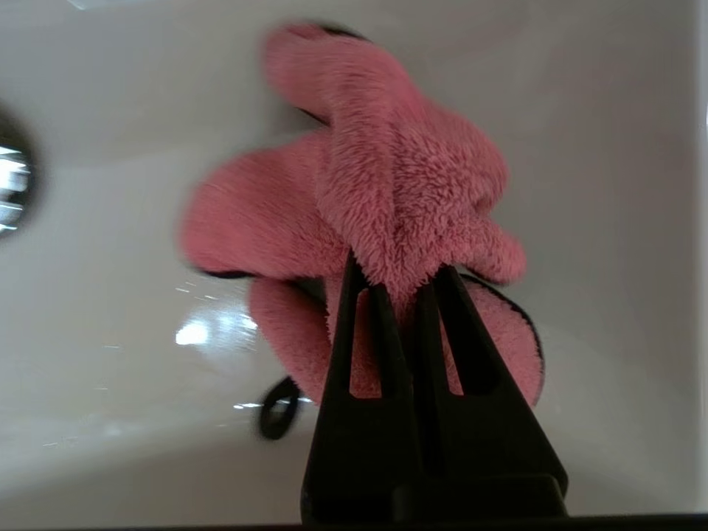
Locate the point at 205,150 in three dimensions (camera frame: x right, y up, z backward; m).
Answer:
(-0.074, 0.057, -0.238)

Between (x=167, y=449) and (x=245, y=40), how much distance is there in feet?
0.698

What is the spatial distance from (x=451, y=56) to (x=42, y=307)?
24.0cm

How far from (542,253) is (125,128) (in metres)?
0.214

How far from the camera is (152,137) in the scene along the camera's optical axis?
0.238 meters

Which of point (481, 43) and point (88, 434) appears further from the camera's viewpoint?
point (88, 434)

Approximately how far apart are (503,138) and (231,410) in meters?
0.197

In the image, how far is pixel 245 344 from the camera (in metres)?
0.254

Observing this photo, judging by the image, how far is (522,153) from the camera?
0.714ft

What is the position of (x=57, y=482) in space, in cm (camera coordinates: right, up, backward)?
(-15.6, -11.4, -24.9)

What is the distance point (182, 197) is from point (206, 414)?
0.382 ft

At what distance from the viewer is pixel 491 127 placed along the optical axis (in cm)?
21.8

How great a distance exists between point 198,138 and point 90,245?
7.9cm

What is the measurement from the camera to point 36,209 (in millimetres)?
238

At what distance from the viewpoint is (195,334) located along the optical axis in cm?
25.4

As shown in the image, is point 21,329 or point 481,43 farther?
point 21,329

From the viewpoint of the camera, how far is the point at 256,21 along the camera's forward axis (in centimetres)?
22.1

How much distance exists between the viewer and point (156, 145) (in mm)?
238

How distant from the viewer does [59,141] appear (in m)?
0.236

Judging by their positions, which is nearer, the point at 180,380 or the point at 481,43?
the point at 481,43

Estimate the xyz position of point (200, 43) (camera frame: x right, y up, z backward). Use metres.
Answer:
(-0.073, 0.105, -0.226)
